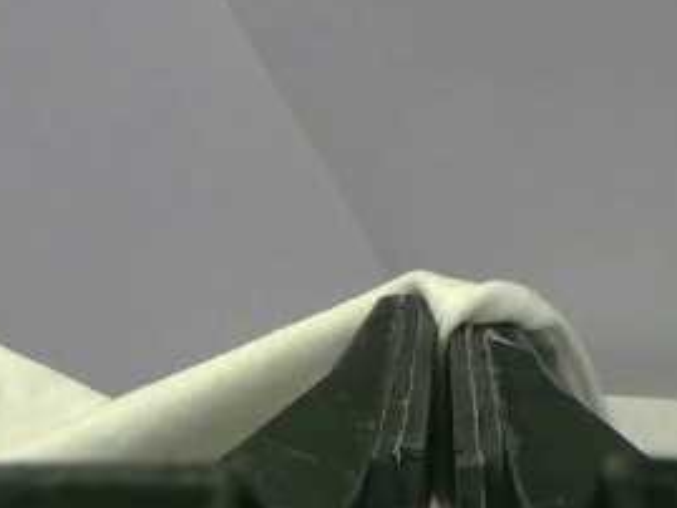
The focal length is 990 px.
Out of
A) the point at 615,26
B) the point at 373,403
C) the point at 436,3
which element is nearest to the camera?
the point at 373,403

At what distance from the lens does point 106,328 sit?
3.335 feet

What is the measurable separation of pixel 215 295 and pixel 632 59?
52.5cm

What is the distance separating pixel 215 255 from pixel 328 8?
0.30 meters

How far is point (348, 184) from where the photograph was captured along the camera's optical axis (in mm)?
1159

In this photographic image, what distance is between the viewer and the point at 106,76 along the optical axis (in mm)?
1010

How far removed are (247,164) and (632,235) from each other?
0.44 metres

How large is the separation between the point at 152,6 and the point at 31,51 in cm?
14.0

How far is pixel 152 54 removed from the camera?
3.414 feet

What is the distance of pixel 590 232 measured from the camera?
96.0 centimetres

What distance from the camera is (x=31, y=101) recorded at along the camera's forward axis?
962 millimetres

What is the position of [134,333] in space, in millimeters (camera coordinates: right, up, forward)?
(-201, -77, 1035)

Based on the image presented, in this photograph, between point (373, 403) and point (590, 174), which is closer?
point (373, 403)

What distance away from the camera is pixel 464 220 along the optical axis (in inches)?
42.13

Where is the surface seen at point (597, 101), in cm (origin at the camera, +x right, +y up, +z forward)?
(22.7, 13.3, 84.5)

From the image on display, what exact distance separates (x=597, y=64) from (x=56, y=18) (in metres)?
0.52

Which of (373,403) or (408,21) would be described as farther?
(408,21)

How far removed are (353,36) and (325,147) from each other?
0.594ft

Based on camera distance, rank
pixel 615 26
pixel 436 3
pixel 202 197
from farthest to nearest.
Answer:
pixel 202 197, pixel 436 3, pixel 615 26

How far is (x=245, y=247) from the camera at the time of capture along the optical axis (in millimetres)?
1122

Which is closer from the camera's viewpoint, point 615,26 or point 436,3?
point 615,26

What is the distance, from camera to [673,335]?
986mm

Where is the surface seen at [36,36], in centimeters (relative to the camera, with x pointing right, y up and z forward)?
(-28.6, 20.9, 96.0)
